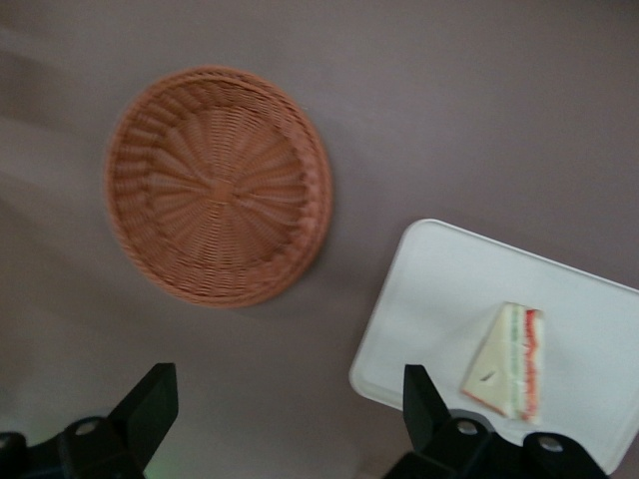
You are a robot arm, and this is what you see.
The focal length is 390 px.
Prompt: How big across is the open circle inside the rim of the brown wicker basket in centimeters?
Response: 27.4

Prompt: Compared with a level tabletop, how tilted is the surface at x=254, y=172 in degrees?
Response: 2

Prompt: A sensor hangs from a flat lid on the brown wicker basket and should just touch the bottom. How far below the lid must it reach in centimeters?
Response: 4.6

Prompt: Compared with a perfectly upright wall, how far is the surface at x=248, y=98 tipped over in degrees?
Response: 25

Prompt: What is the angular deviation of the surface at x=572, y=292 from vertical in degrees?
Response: 90

